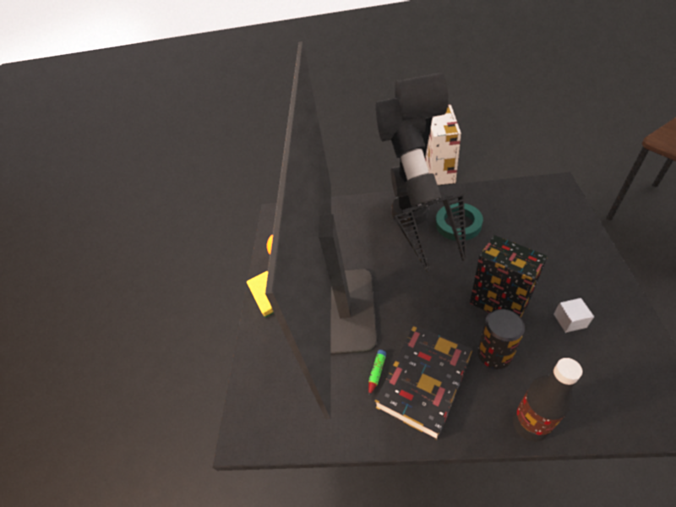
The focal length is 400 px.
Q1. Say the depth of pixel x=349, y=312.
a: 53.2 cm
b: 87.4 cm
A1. b

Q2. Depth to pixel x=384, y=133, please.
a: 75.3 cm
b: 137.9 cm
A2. a

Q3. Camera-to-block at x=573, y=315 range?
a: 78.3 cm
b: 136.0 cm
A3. a

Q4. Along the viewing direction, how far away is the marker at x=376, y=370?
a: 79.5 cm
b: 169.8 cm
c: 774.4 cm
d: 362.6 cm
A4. a

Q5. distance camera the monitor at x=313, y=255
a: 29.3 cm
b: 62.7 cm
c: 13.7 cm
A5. b

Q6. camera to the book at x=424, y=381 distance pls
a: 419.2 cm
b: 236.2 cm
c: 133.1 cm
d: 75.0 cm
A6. d

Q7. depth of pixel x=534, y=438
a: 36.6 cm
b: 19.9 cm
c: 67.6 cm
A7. c

